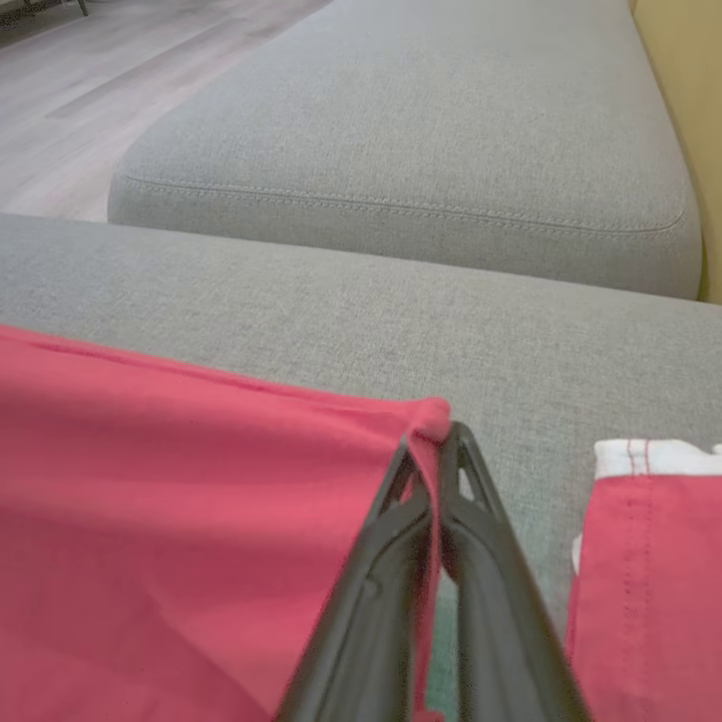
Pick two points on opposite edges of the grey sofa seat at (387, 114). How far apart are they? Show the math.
Physical size ~ 48.0 cm
Endpoints: (202, 90), (679, 152)
Size in the image = sqrt((679 - 202)**2 + (152 - 90)**2) = 481 px
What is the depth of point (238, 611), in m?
0.125
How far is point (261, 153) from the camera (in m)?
0.421
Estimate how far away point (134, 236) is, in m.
0.299
